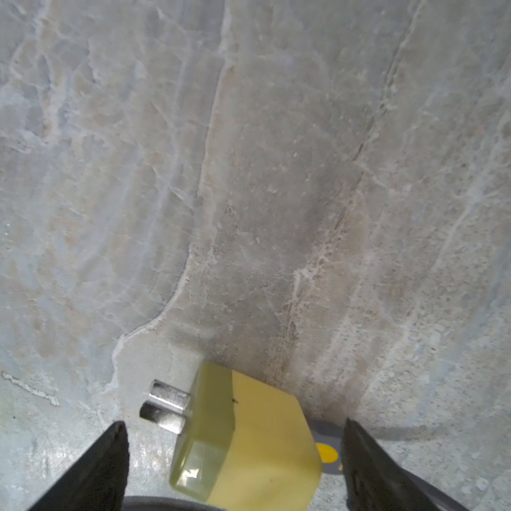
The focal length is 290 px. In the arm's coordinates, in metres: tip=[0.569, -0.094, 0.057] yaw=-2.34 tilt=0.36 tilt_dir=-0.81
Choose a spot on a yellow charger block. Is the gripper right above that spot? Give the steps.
Yellow charger block: at (246, 463)
Spot straight below the gripper: (231, 434)
Error right in the picture ≈ 0.005 m
Error up in the picture ≈ -0.005 m
Picture right, in the arm's axes = (cos(yaw), sin(yaw)) = (cos(-2.34), sin(-2.34)) = (-0.696, -0.718)
Picture up, in the arm's axes = (-sin(yaw), cos(yaw)) = (0.718, -0.696)
Move = error right × picture right + error up × picture up = 0.005 × (-0.696, -0.718) + (-0.005) × (0.718, -0.696) = (-0.007, 0.000) m
Target = tip + move = (0.569, -0.094) + (-0.007, 0.000) = (0.562, -0.094) m
Distance to move = √((-0.007)² + 0.000²) = 0.007 m
Lined up (within 0.02 m)? 0.007 < 0.02, so yes
